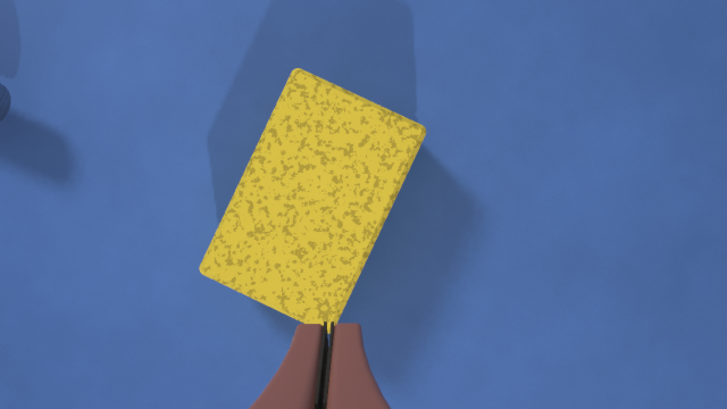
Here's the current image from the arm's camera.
left-right and up-down from the gripper's centerline to the sponge = left 0.01 m; up 0.00 m
left-right and up-down from the gripper's centerline to the point at <156, 43> = left 0.08 m; up 0.05 m
left-right and up-down from the gripper's centerline to the point at <499, 340> = right 0.07 m; down 0.06 m
jaw tips to the sponge forward along the tool axis = 0.07 m
the point at <691, 200> distance along gripper axis = 0.10 m
the point at <691, 200> lateral displacement from the gripper axis = right 0.15 m
the point at <499, 340> approach depth from the jaw tips = 0.07 m
the point at <156, 43> approach-axis distance ahead of gripper = 0.13 m
